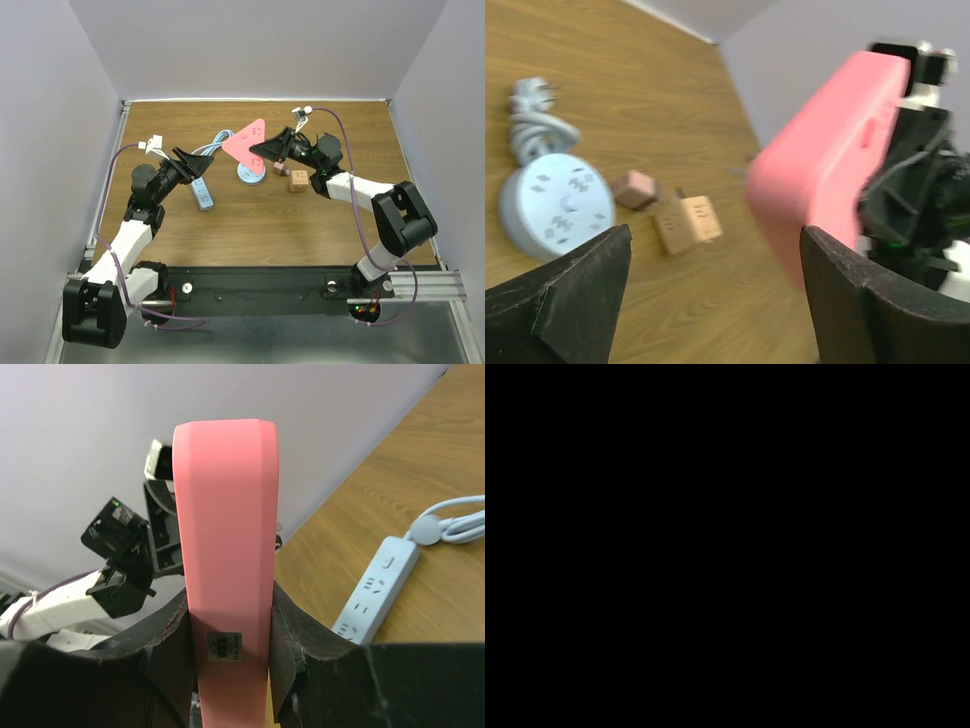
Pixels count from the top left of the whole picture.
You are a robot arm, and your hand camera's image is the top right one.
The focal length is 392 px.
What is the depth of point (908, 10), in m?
0.77
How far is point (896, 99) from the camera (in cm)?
21.0
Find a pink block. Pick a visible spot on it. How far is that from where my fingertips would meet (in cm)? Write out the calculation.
Where the fingertips would meet: pixel (715, 232), depth ≈ 14.9 cm
Pink block: pixel (832, 164), depth ≈ 15.5 cm
Forward = object depth - fingertip depth = 15.5 - 14.9 = 0.6 cm
Right of the fingertips ≈ 4.6 cm
Down from the fingertips ≈ -2.6 cm
Total distance = √(forward² + right² + down²) = √(0.6² + 4.6² + (-2.6)²) = 5.3 cm
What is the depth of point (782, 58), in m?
0.91
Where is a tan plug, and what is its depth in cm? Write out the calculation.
Position in the image: (688, 225)
Edges: (659, 232), (714, 209)
Size in pixels = √((714 - 659)² + (232 - 209)²) = 60 px
Physical size ≈ 7.4 cm
Depth = focal length × physical size / size in pixels = 392 × 7.4 / 60 = 48.3 cm
